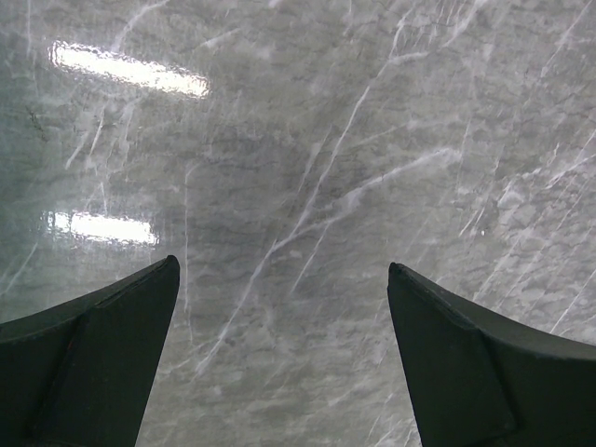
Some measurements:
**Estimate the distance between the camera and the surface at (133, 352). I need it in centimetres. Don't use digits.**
eleven centimetres

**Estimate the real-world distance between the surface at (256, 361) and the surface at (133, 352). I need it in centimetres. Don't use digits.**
eighteen centimetres

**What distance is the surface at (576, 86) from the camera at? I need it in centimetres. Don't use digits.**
twenty-eight centimetres

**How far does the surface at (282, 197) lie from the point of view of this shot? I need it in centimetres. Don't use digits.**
twenty-four centimetres

